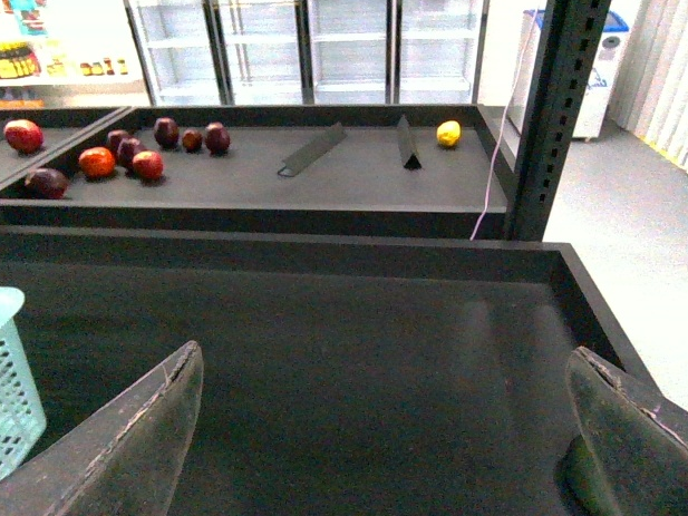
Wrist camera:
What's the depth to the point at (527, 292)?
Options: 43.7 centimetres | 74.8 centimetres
74.8 centimetres
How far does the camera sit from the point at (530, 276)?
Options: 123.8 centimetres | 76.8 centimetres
76.8 centimetres
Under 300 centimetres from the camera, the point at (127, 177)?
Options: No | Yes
Yes
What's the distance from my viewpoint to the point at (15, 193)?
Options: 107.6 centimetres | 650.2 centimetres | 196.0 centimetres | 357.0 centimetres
107.6 centimetres
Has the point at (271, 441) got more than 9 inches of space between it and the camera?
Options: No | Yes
Yes
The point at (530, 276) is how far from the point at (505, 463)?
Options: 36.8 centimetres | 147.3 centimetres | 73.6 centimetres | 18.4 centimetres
36.8 centimetres
